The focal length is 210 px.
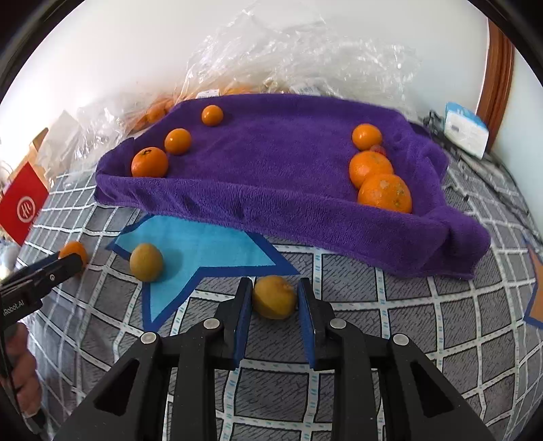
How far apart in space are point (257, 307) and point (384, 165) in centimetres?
13.9

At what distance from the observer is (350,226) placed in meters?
0.12

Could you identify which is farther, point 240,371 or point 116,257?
point 116,257

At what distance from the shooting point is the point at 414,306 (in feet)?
0.35

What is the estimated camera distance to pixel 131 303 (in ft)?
0.39

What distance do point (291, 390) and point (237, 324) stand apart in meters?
0.05

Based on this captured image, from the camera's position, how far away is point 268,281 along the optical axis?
0.11m

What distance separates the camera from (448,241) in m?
0.10

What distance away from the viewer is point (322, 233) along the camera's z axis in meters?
0.13

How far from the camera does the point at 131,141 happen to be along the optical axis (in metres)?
0.19

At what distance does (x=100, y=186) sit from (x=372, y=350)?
26.9 cm

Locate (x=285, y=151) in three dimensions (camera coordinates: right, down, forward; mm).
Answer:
(10, -83, 207)

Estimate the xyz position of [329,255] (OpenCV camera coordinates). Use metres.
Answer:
(0.036, 0.016, 0.138)

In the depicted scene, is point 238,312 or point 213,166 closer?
point 238,312

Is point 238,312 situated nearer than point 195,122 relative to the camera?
Yes

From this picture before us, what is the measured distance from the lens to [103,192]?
175 millimetres

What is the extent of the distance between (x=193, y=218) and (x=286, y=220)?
7.8cm

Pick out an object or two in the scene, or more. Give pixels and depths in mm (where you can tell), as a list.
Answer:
- red box [24,207]
- blue-white box [467,129]
- purple towel [272,170]: 189 mm
- yellow-brown fruit [274,298]: 104 mm
